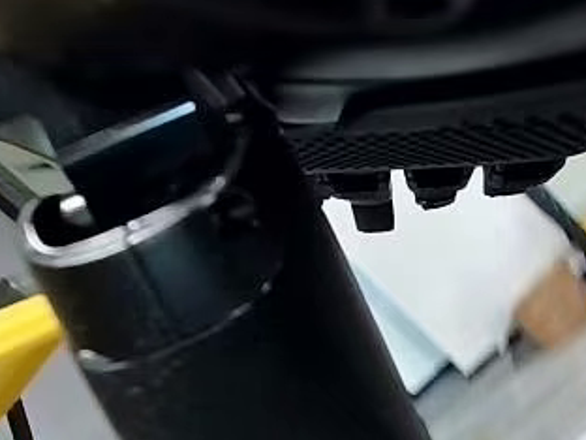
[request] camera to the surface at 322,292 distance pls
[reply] 6.3 cm.
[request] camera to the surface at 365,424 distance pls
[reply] 6.4 cm.
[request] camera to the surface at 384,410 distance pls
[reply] 6.5 cm.
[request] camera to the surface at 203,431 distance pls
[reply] 6.3 cm.
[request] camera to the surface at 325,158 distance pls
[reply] 7.6 cm.
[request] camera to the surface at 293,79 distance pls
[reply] 6.2 cm.
